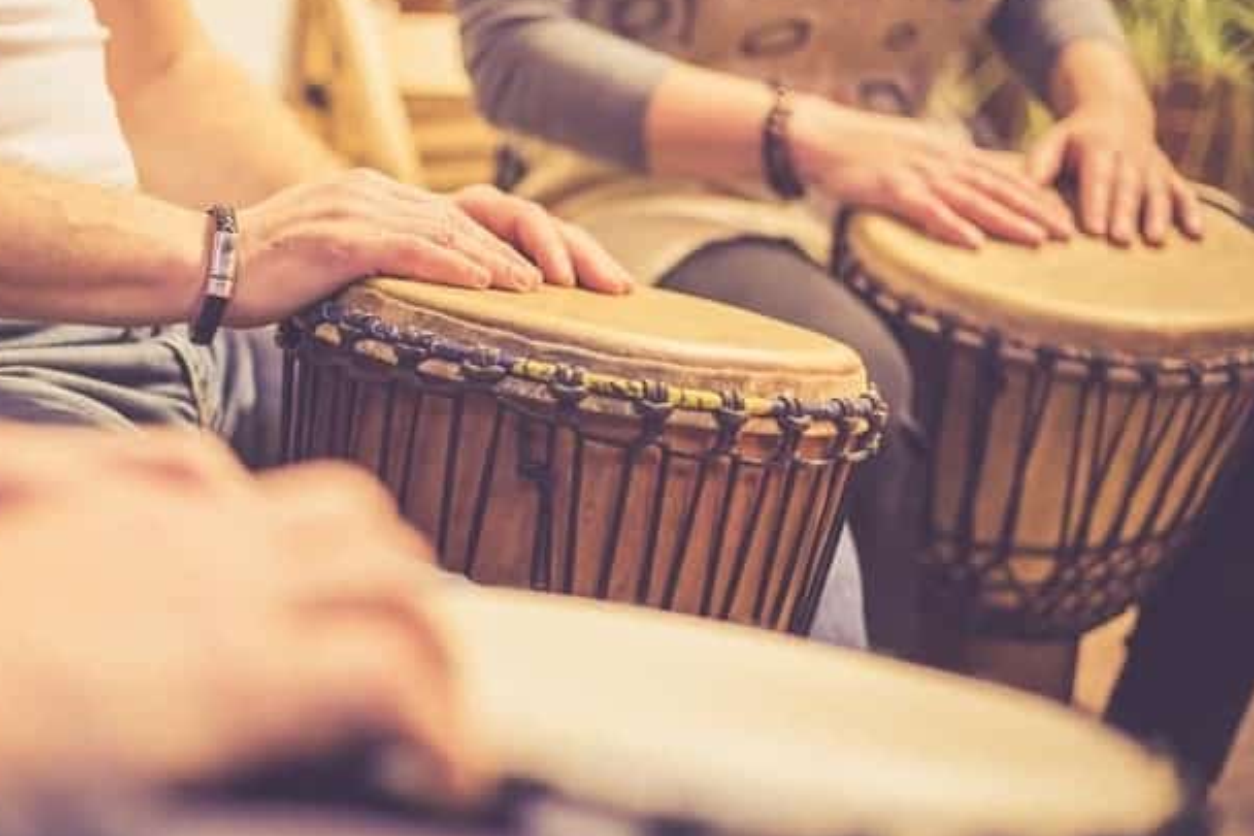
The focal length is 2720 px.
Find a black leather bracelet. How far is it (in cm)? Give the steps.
Position in the image: (217, 275)
Edges: (205, 343), (229, 207)
Span in pixels = sqrt((229 - 205)^2 + (343 - 207)^2) = 138 px
Actual span: about 6.9 cm
Distance = focal length * actual span / span in pixels = 2720 * 6.9 / 138 = 136.0 cm
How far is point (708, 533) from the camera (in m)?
1.38
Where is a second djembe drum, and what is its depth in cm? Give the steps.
Position in the image: (595, 438)
Edges: (289, 372), (842, 492)
Span in pixels = sqrt((842 - 289)^2 + (492 - 372)^2) = 566 px
Actual span: about 28.4 cm
Distance = focal length * actual span / span in pixels = 2720 * 28.4 / 566 = 136.5 cm
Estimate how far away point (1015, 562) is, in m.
1.74
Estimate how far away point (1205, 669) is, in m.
1.80
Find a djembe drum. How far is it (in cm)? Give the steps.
Position in the image: (782, 768)
Edges: (246, 777), (1203, 826)
Span in pixels = sqrt((1203 - 246)^2 + (826 - 777)^2) = 958 px
Actual span: about 31.1 cm
Distance = focal length * actual span / span in pixels = 2720 * 31.1 / 958 = 88.3 cm
